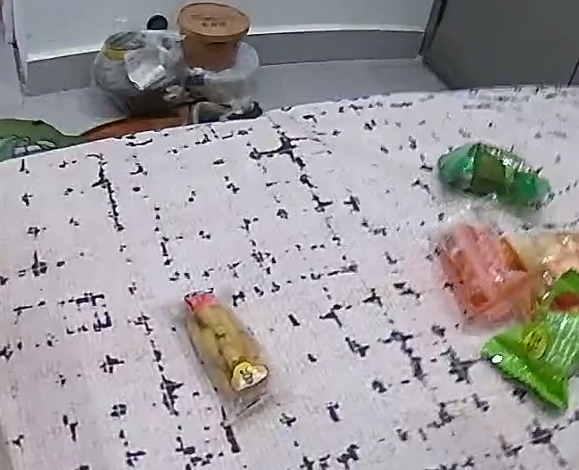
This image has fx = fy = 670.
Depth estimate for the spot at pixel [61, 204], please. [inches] 12.6 in
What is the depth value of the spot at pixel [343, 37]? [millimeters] 1473 mm
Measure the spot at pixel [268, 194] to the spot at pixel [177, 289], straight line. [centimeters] 7.3 cm
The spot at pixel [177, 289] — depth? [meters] 0.299 m
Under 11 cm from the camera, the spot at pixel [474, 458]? no
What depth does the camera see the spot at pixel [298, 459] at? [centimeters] 23.8 cm
